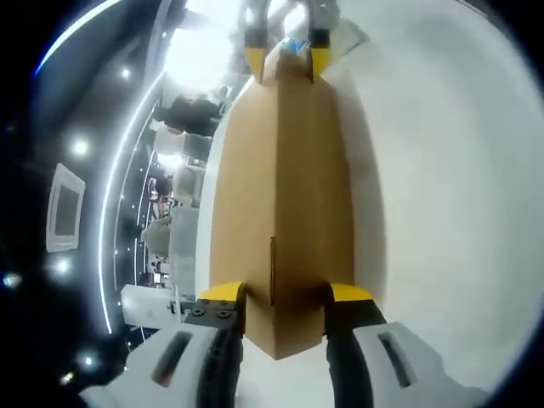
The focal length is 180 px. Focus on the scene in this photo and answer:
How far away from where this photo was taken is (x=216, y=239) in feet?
0.565

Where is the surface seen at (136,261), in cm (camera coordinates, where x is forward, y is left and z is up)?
(380.7, 424.0, -159.3)

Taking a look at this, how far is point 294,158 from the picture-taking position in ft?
0.407

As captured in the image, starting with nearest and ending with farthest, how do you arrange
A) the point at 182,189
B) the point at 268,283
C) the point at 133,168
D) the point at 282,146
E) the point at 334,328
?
the point at 334,328, the point at 268,283, the point at 282,146, the point at 182,189, the point at 133,168

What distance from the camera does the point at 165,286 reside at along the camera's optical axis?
3.839m

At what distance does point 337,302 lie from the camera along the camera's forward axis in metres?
0.081

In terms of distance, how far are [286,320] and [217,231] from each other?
11.4 cm

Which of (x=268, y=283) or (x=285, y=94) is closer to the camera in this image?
(x=268, y=283)

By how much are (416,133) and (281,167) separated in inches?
4.93

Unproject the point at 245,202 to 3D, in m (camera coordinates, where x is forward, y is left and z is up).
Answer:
(0.137, 0.028, 0.003)

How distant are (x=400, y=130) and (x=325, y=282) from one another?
14.9 cm

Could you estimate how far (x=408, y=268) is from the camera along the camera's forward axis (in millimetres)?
111

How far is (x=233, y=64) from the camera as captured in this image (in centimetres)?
199.4

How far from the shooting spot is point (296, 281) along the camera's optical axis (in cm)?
10.3

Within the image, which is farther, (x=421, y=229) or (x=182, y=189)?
(x=182, y=189)

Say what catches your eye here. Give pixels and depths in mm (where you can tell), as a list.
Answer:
- brown cardboard shoe box lid (280, 170): 117 mm
- white table (442, 212)

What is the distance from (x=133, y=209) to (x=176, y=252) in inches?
157.11

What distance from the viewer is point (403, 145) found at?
12.8cm
